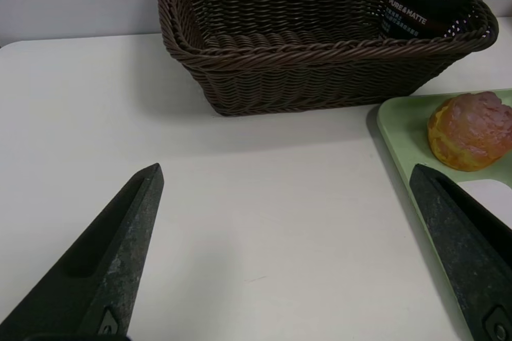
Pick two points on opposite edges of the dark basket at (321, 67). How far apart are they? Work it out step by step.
True size ~ 25.0 cm
Opposite edges: (173, 58), (462, 58)
Apparent size = 462 - 173 = 289 px
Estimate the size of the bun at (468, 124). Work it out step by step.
True size ~ 7.1 cm
Opposite edges: (449, 98), (495, 161)
Apparent size = sqrt((495 - 449)**2 + (161 - 98)**2) = 78 px
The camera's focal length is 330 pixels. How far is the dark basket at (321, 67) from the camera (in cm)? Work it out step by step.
Distance = focal length * true size / apparent size = 330 * 25.0 / 289 = 28.5 cm
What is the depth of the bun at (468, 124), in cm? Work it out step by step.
Distance = focal length * true size / apparent size = 330 * 7.1 / 78 = 30.0 cm
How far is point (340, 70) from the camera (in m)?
0.29
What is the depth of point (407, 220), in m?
0.29
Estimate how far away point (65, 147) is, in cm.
32.5
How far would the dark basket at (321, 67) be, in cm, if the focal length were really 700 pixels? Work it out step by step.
Distance = focal length * true size / apparent size = 700 * 25.0 / 289 = 60.6 cm
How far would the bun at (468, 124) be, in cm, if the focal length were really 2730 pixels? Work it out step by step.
Distance = focal length * true size / apparent size = 2730 * 7.1 / 78 = 248.5 cm
